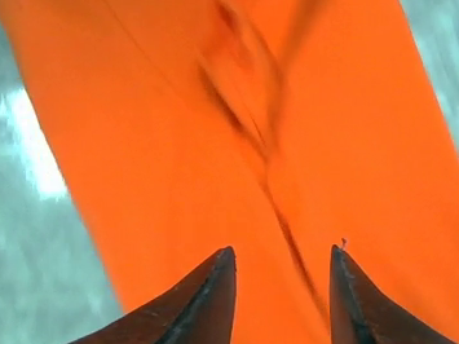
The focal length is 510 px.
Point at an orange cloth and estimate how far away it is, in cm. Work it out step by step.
Pixel: (226, 82)
Endpoints: (87, 224), (421, 62)
Size in the image = √((421 - 87)² + (224 - 62)²) = 371 px
Actual size ≈ 20.6 cm
Depth = focal length · actual size / size in the image = 510 · 20.6 / 371 = 28.3 cm
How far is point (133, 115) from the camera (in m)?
0.27
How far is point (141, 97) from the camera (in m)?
0.26
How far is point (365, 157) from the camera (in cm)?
28.7
